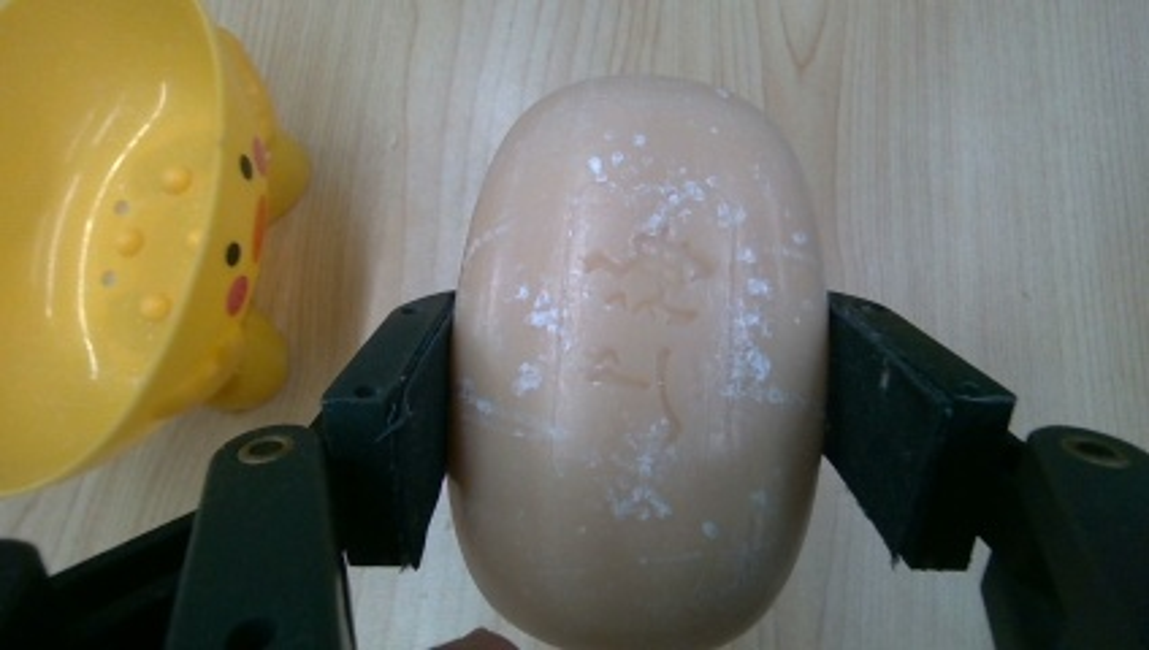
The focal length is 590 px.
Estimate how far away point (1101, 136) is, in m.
0.18
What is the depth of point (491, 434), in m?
0.08
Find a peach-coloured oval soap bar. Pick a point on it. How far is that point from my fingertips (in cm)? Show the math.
Where the fingertips would meet: at (627, 335), depth ≈ 11.2 cm
Peach-coloured oval soap bar: at (640, 353), depth ≈ 7.5 cm
Forward = object depth - fingertip depth = 7.5 - 11.2 = -3.7 cm
Right of the fingertips ≈ -0.1 cm
Down from the fingertips ≈ 0.2 cm
Straight-line distance = √(forward² + right² + down²) = √((-3.7)² + (-0.1)² + 0.2²) = 3.7 cm
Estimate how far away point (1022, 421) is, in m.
0.16
